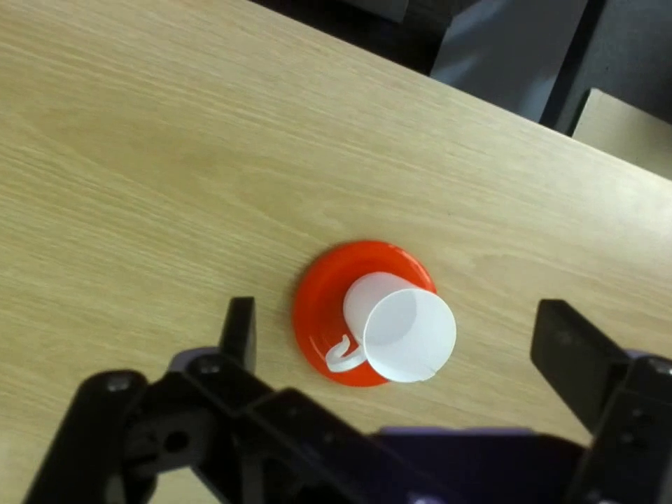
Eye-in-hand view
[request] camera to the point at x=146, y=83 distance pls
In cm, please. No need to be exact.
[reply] The camera is 41 cm from the point at x=146, y=83.
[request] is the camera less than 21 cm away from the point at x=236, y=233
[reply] no
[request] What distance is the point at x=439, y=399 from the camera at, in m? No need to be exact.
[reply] It's 0.52 m away.
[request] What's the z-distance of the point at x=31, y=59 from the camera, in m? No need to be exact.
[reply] Somewhere near 0.39 m.
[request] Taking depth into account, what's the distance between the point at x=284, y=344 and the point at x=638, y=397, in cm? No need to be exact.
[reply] Somewhere around 39 cm.
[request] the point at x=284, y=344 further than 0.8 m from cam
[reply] no
